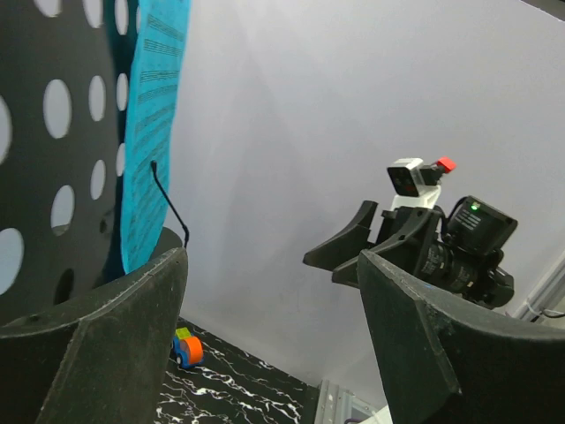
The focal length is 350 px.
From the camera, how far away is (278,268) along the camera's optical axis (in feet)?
2.84

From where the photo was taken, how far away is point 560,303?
697 mm

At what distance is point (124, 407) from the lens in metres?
0.09

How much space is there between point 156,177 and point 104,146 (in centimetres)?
15.2

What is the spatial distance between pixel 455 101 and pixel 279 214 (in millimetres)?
428

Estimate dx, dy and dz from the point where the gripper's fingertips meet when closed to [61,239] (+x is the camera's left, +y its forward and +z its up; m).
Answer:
(0.095, 0.006, 0.007)

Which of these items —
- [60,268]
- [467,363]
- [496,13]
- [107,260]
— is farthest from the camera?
[496,13]

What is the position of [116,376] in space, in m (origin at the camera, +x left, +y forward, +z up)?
(0.040, 0.086, -0.041)

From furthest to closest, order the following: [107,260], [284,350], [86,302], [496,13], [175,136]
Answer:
[284,350] → [175,136] → [496,13] → [107,260] → [86,302]

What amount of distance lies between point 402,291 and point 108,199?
18.1cm

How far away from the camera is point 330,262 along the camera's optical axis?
1.357 ft

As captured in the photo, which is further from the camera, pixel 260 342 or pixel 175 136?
pixel 260 342

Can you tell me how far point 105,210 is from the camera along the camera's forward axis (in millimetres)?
208

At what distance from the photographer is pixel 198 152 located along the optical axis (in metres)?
0.82

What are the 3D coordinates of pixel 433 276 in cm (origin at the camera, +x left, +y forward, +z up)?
(-18.2, 39.7, -7.1)

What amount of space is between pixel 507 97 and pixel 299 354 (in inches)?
29.84

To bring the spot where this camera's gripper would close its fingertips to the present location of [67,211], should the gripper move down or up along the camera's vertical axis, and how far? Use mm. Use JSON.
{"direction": "up", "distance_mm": 20}

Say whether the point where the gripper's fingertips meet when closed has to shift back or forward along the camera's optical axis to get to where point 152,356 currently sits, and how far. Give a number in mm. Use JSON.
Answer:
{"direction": "back", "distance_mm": 40}

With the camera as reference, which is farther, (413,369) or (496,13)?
(496,13)

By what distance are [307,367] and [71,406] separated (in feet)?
3.14

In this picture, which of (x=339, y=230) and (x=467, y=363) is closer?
(x=467, y=363)

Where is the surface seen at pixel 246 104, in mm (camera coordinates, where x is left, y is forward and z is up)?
(64, 753, 240)

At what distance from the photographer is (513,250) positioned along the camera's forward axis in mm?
719

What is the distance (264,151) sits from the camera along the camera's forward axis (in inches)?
30.52

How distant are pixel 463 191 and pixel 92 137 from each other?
0.71 metres

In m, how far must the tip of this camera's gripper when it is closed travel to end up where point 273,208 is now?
0.66

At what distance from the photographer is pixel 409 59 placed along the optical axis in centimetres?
64.5
